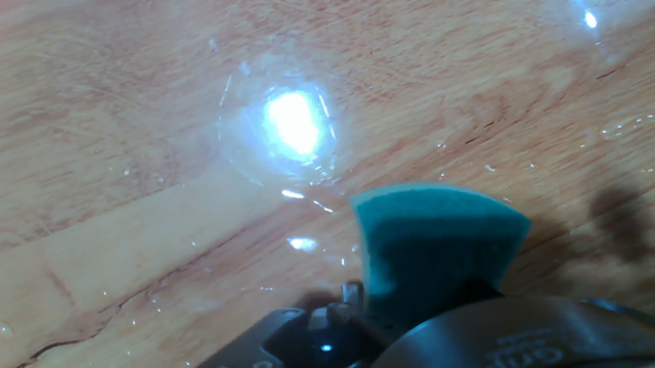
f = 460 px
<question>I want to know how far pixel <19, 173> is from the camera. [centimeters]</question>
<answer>~23.1 cm.</answer>
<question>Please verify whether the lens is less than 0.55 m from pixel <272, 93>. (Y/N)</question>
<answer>Y.</answer>
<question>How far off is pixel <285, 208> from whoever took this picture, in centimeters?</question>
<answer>~23.1 cm.</answer>
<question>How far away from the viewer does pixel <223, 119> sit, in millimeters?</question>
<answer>~231 mm.</answer>
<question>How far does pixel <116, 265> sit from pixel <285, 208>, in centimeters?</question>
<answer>~8.8 cm.</answer>
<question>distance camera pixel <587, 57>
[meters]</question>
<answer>~0.231 m.</answer>
